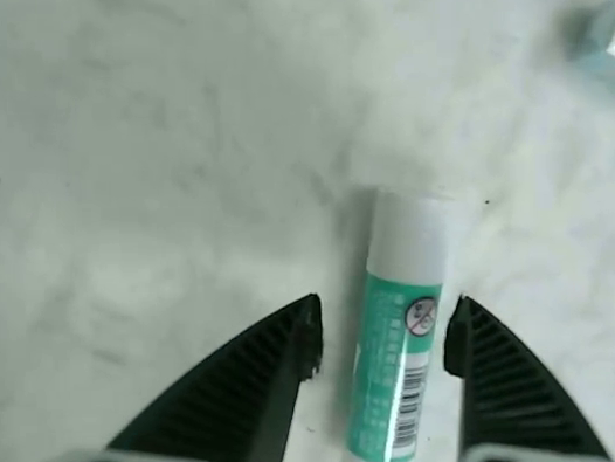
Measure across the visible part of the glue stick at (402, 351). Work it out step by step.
True span ≈ 1.9 cm
Endpoints: (358, 346), (428, 355)
Apparent span = √((428 - 358)² + (355 - 346)²) = 71 px
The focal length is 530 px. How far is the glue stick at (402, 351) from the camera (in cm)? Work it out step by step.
Distance = focal length · true span / apparent span = 530 · 1.9 / 71 = 14.2 cm
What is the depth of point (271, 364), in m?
0.11
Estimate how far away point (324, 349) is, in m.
0.16
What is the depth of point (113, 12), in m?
0.13
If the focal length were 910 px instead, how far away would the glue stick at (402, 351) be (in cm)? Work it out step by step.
Distance = focal length · true span / apparent span = 910 · 1.9 / 71 = 24.4 cm
